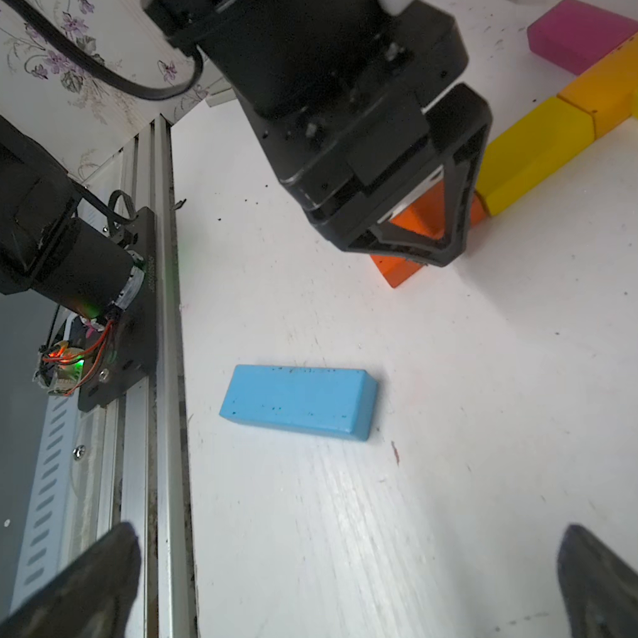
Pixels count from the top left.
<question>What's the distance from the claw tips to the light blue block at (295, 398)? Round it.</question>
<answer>12 centimeters</answer>
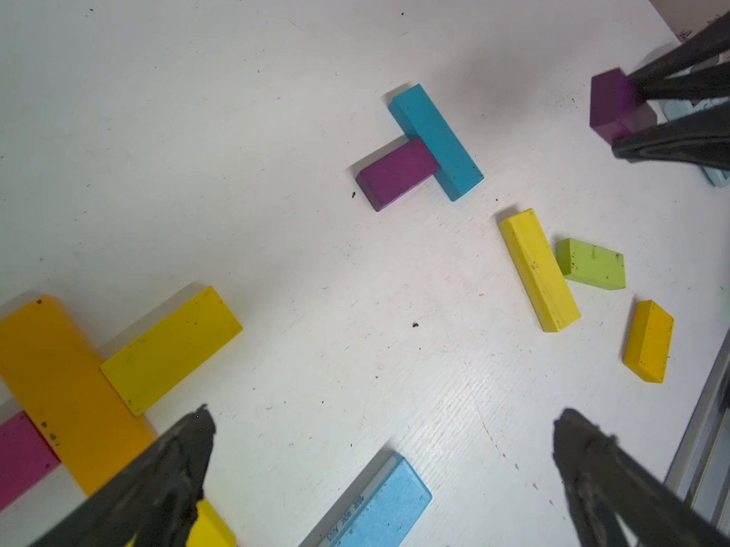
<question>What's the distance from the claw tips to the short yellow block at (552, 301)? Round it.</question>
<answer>22 centimeters</answer>
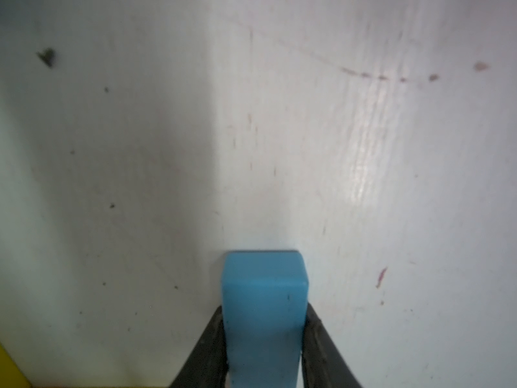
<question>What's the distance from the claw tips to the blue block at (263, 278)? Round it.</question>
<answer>4 centimeters</answer>
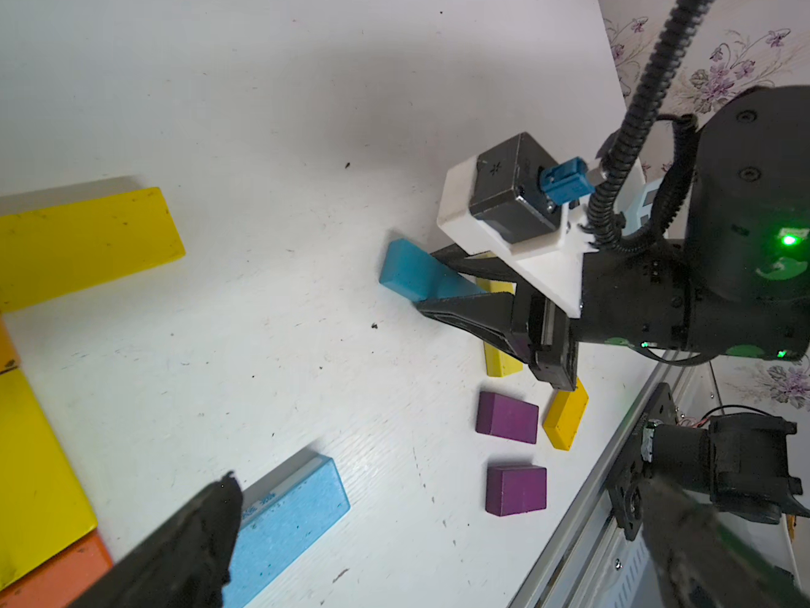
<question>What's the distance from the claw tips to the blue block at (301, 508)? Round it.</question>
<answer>14 centimeters</answer>
